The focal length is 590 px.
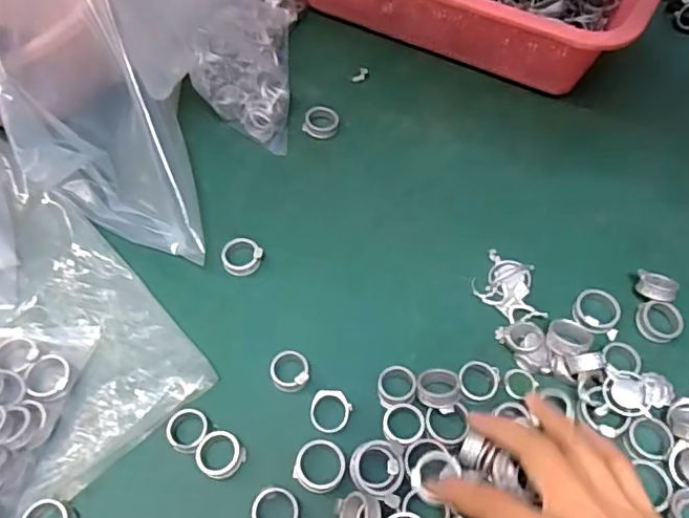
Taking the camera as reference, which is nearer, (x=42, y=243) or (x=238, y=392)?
(x=238, y=392)

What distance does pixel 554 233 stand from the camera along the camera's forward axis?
0.406 meters

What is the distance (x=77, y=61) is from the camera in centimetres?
39.5

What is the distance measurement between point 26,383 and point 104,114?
0.612ft

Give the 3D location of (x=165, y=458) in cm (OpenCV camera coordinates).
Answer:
(-9.7, 10.8, 32.0)

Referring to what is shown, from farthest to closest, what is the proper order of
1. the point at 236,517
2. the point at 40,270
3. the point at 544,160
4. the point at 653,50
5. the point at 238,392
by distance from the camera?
the point at 653,50 → the point at 544,160 → the point at 40,270 → the point at 238,392 → the point at 236,517

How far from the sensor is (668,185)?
0.426m

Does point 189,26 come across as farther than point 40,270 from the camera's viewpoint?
Yes

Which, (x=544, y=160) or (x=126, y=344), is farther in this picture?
(x=544, y=160)

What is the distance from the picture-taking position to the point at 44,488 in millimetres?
316

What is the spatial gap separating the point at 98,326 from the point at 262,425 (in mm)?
122

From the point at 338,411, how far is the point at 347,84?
27.3 centimetres

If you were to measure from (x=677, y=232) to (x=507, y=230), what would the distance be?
118 millimetres

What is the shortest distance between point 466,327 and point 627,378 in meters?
0.095

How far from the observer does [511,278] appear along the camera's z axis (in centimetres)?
38.4

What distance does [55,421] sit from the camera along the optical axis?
0.333m

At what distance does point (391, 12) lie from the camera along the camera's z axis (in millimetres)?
485

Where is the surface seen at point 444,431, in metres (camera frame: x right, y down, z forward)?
(0.055, 0.095, 0.329)

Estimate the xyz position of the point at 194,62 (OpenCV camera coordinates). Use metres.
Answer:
(-0.112, -0.147, 0.445)

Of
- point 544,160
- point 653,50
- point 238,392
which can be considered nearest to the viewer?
point 238,392

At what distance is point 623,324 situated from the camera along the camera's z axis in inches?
14.53

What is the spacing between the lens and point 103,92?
0.413 meters

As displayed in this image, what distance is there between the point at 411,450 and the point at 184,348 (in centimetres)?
14.5
